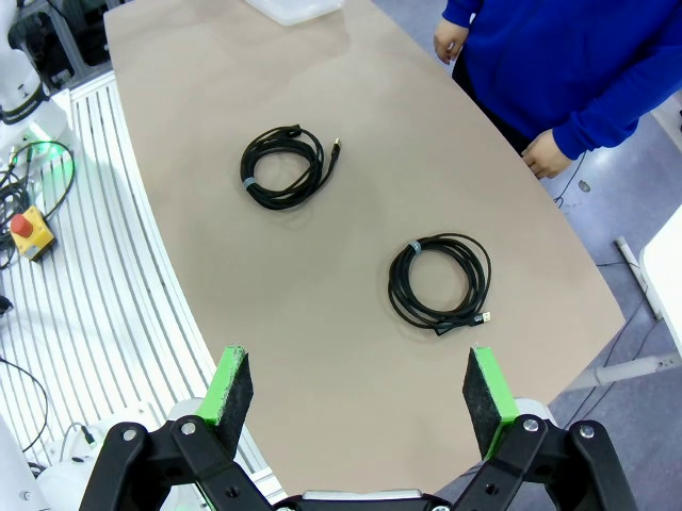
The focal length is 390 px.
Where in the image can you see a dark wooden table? not in this picture
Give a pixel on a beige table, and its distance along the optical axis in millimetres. (214, 86), 614 mm
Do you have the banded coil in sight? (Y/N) Y
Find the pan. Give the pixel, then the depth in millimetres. no pan in this image
